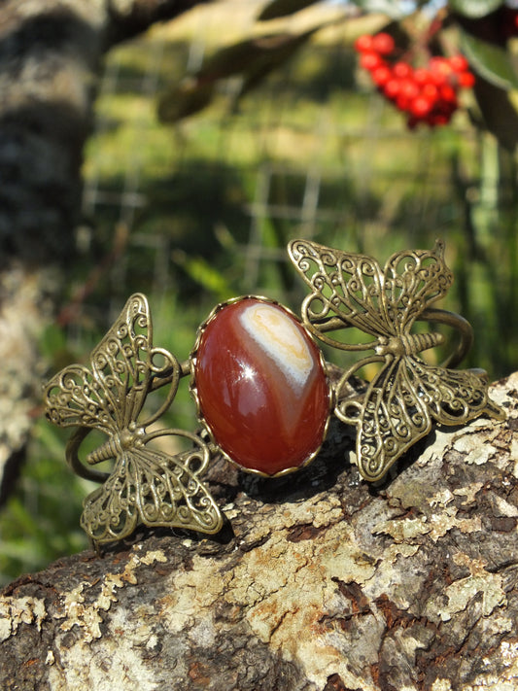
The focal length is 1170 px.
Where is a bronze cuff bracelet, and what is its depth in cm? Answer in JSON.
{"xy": [266, 388], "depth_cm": 19.0}
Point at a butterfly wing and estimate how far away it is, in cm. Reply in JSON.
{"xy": [366, 289], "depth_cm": 20.1}
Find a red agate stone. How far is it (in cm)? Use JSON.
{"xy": [260, 387], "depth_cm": 19.1}
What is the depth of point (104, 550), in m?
0.20
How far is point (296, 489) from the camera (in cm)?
19.9
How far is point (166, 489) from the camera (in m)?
0.20
